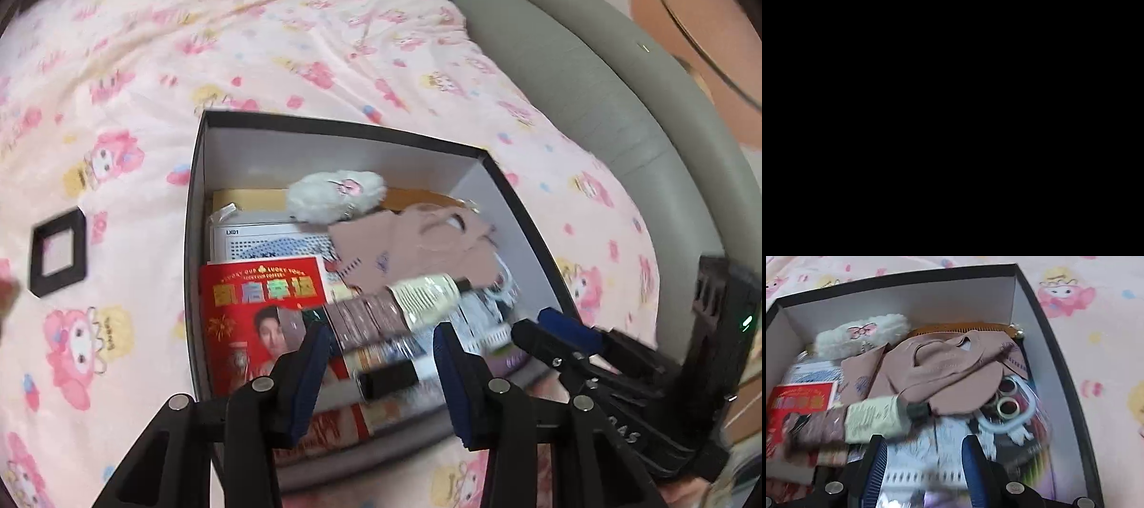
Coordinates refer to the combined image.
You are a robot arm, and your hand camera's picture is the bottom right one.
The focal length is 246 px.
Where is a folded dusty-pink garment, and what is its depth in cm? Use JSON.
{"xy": [947, 368], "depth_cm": 20.8}
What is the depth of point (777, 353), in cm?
26.6
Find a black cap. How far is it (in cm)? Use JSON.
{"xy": [918, 412], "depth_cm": 18.2}
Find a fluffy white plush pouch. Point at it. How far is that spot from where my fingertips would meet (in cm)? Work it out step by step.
Where the fingertips would meet: pixel (925, 444), depth ~ 12.9 cm
Fluffy white plush pouch: pixel (863, 336), depth ~ 25.4 cm
Forward = object depth - fingertip depth = 25.4 - 12.9 = 12.5 cm
Right of the fingertips ~ -6.5 cm
Down from the fingertips ~ -8.0 cm
Straight-line distance = sqrt(forward**2 + right**2 + down**2) = sqrt(12.5**2 + (-6.5)**2 + (-8.0)**2) = 16.2 cm
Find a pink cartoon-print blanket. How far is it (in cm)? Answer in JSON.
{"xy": [1125, 304], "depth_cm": 20.6}
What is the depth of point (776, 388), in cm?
25.6
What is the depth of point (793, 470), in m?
0.190
